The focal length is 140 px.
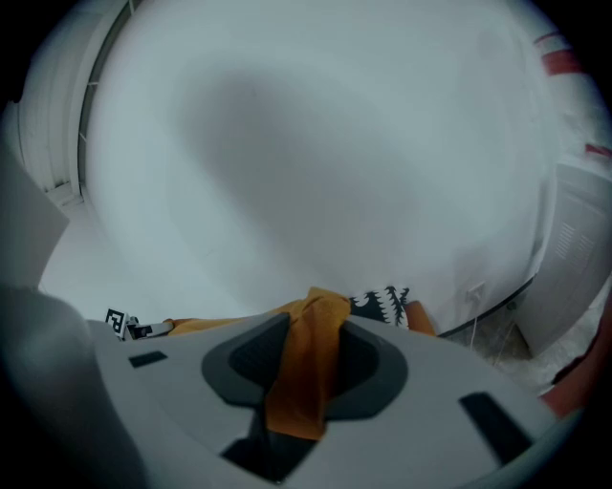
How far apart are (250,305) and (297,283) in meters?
0.279

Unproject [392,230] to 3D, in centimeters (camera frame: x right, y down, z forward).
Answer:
(21.0, -3.1, 32.0)

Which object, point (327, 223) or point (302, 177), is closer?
point (302, 177)

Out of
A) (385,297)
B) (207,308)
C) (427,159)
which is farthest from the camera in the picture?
(207,308)

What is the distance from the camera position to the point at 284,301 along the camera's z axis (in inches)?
20.15

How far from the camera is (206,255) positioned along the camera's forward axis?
47.3cm

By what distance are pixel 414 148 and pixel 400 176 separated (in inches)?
2.66

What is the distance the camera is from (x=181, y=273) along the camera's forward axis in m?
0.571

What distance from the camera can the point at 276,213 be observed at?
0.350 meters

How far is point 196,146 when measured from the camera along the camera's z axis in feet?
0.946

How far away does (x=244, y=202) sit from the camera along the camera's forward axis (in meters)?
0.349

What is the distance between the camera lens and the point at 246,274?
47.7cm

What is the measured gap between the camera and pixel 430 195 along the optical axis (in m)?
0.260

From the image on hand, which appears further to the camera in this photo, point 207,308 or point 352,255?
point 207,308

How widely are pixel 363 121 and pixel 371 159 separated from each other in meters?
0.077

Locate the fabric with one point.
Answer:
(303, 377)

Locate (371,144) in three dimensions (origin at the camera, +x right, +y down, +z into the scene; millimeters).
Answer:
(130, -198, 241)

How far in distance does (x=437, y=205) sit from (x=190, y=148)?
654 mm
